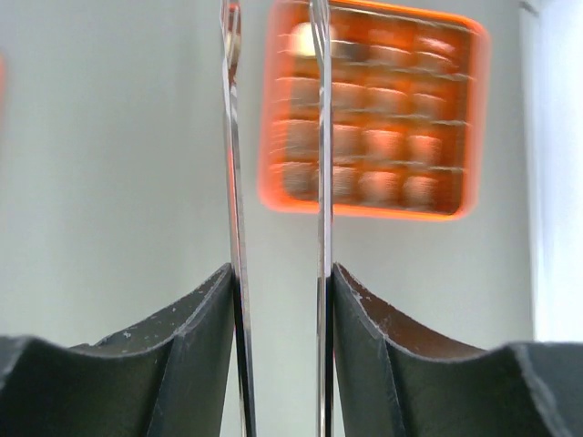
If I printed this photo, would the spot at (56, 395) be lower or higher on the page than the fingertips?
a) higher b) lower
b
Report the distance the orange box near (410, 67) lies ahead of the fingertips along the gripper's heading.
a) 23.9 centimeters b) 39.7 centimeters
a
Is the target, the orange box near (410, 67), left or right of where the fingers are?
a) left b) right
b
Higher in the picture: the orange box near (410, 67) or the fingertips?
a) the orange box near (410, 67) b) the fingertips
a
